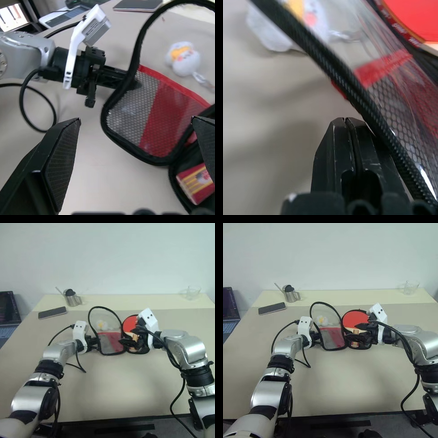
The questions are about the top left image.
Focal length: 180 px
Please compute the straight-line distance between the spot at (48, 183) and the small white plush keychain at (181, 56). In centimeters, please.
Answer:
29.2 centimetres
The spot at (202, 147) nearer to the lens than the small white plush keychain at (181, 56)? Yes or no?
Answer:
Yes
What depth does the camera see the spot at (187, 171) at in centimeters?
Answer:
19.4 centimetres
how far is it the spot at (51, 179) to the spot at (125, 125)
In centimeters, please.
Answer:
20.1 centimetres
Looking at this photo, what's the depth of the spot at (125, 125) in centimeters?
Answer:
26.1 centimetres
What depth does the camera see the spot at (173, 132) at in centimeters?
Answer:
23.6 centimetres
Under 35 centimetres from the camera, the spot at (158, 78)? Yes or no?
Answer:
Yes
